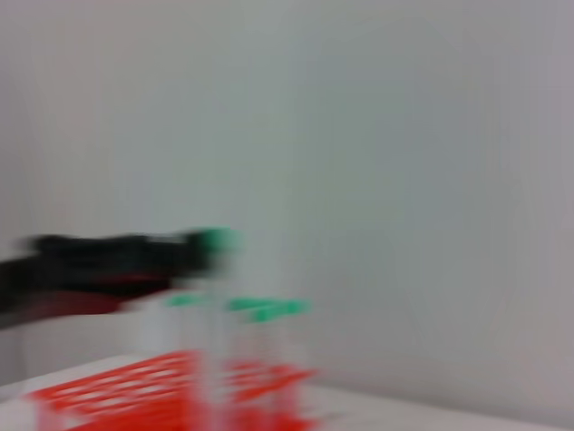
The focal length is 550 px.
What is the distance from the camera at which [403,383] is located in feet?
1.995

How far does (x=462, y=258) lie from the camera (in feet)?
1.813

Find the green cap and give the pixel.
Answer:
(217, 239)

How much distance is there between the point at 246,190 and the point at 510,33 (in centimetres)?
37.7

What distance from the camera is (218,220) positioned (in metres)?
0.780

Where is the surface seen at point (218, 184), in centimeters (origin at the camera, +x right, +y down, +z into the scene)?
(-9.7, -4.4, 77.6)

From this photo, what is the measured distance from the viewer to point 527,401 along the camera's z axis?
52.6cm

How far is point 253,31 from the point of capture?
71.2cm

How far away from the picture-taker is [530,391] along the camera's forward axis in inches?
20.65

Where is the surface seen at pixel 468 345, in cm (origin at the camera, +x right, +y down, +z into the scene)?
(18.4, 13.2, 55.8)

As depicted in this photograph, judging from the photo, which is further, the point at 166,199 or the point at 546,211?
the point at 166,199

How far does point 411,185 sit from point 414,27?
16.2 centimetres

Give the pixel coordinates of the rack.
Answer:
[171,392]

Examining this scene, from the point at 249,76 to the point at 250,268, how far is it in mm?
255

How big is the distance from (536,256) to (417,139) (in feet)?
0.538

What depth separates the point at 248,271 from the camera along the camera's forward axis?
749 mm

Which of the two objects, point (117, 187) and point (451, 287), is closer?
point (451, 287)

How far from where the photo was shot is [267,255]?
2.378 ft
